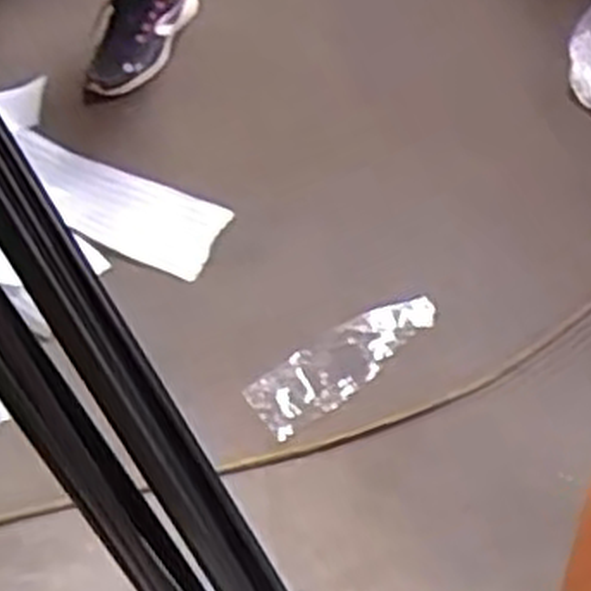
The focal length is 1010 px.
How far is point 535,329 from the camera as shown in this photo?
1273 mm

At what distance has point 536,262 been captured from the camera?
1.347 meters

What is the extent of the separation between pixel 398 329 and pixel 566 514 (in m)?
0.333

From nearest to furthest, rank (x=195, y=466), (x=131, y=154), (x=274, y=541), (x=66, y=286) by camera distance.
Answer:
1. (x=66, y=286)
2. (x=195, y=466)
3. (x=274, y=541)
4. (x=131, y=154)

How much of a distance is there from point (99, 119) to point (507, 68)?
730mm

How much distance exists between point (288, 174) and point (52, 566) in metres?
0.751

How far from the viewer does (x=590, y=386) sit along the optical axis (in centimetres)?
120.9

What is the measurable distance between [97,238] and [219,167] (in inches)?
8.95

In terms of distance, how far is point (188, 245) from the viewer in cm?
145.5

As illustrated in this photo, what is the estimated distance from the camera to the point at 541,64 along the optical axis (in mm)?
1797

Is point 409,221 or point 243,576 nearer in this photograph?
point 243,576

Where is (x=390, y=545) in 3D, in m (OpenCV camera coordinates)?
(0.108, 0.284, 1.127)

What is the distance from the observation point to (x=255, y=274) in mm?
1461

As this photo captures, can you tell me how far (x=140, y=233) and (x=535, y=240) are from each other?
56.6 cm

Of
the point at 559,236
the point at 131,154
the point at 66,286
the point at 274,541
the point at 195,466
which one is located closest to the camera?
the point at 66,286

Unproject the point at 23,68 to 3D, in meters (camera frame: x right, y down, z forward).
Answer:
(-0.539, -0.449, 2.058)

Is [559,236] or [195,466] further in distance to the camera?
[559,236]

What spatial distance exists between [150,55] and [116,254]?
0.440 m

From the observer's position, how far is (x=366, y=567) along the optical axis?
1115 mm

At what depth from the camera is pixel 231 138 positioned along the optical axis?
164.4 centimetres

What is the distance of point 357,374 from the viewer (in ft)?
4.193

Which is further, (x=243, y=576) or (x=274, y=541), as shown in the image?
(x=274, y=541)

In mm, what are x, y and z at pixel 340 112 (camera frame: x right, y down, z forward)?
(78, -314, 1762)
